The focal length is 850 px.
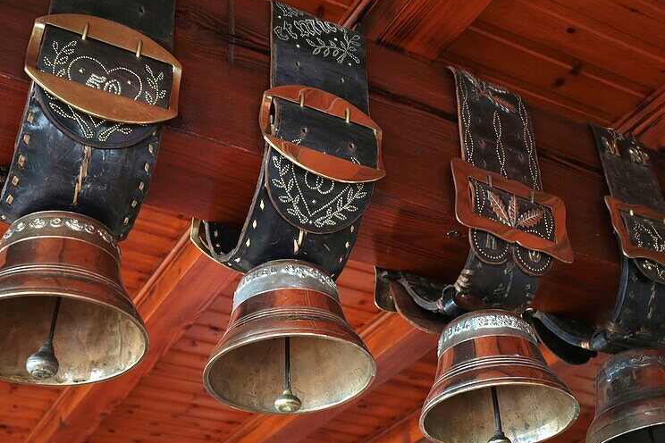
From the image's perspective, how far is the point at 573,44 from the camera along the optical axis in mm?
2241

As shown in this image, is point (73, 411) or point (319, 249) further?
point (73, 411)

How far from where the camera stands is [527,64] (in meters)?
2.30

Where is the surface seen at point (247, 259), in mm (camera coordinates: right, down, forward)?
(-155, 69, 1551)

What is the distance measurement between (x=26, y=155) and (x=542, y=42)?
141 cm

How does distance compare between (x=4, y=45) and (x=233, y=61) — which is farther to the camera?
(x=233, y=61)

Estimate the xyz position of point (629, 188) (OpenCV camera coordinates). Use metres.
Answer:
(0.74, -0.08, 2.12)

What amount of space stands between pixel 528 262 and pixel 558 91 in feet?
2.62

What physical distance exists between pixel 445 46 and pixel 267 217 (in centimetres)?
81

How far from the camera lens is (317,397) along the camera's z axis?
1.57m

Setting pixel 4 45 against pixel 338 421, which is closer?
pixel 4 45

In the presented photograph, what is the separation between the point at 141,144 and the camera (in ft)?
4.67

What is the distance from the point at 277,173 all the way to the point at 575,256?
747 mm

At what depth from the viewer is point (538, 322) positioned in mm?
2053

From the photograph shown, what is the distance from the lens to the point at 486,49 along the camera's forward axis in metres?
2.25

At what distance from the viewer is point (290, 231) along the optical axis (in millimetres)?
1541

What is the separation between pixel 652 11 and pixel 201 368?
83.6 inches

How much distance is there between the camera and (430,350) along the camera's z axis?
3.07 meters

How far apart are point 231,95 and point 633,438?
1.24 m

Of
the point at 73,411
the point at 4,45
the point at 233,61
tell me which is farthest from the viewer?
the point at 73,411

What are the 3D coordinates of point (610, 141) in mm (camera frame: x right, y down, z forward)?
(717, -206, 2196)

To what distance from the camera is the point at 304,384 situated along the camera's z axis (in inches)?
63.0

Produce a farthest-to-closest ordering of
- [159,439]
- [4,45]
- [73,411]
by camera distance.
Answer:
1. [159,439]
2. [73,411]
3. [4,45]
